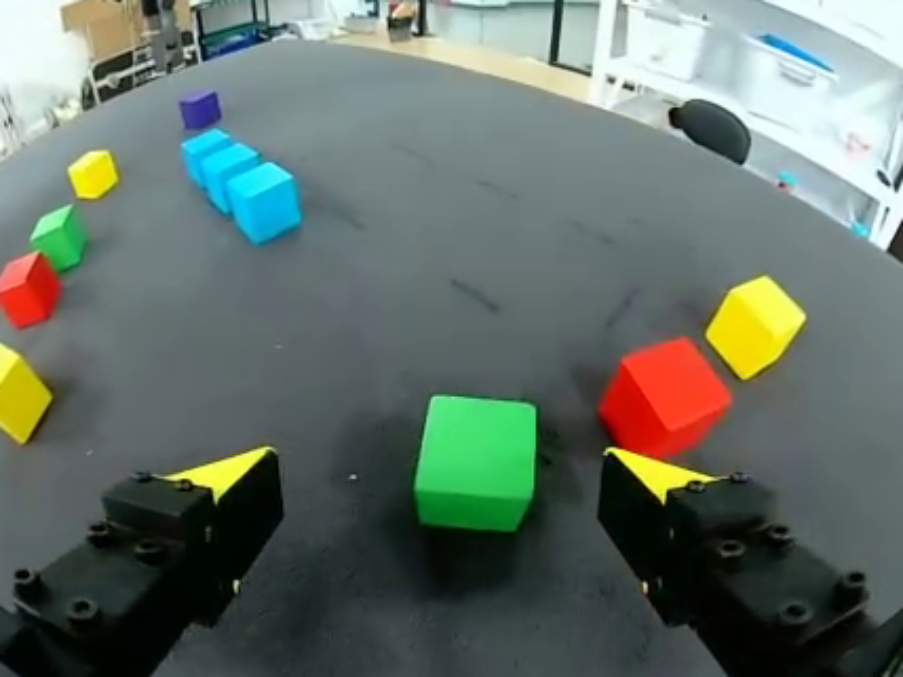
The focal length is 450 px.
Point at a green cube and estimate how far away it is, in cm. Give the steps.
Position in the image: (477, 450)
Edges: (420, 459), (534, 468)
Span in pixels = √((534 - 420)² + (468 - 459)²) = 114 px
True span ≈ 2.9 cm
Depth = focal length · true span / span in pixels = 450 · 2.9 / 114 = 11.4 cm
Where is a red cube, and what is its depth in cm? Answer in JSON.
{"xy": [665, 397], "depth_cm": 12.3}
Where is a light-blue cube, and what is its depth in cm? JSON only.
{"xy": [262, 197], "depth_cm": 21.0}
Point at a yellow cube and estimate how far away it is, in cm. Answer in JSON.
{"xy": [754, 325], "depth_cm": 15.4}
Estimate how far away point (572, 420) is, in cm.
15.2
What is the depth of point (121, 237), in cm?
23.0
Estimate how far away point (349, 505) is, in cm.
12.6
